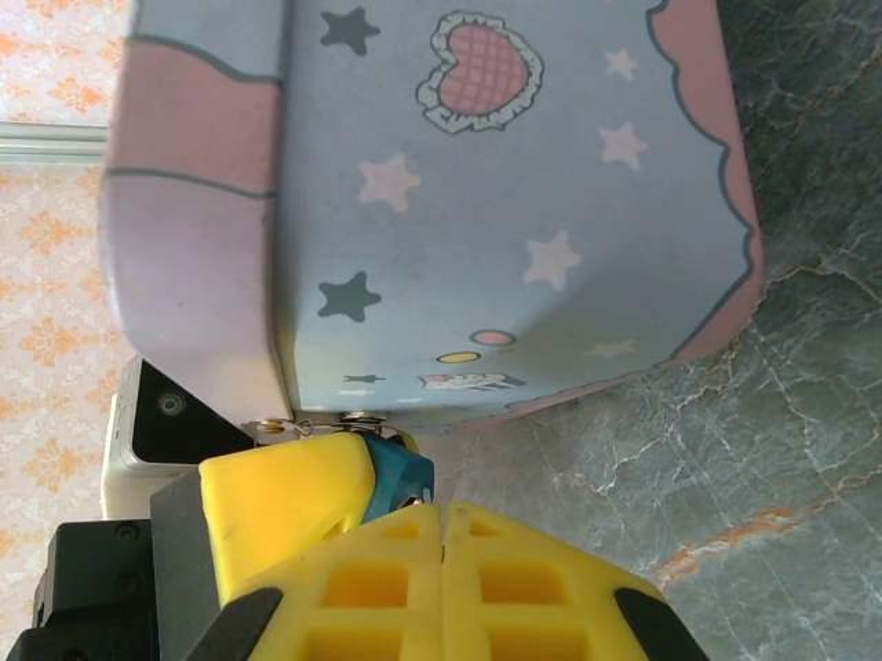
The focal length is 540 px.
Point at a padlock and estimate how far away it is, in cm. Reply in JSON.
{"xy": [404, 477], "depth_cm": 11.4}
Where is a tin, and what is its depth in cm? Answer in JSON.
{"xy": [483, 207], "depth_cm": 6.2}
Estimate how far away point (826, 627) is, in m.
0.11
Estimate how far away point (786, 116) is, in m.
0.11
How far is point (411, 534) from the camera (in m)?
0.08
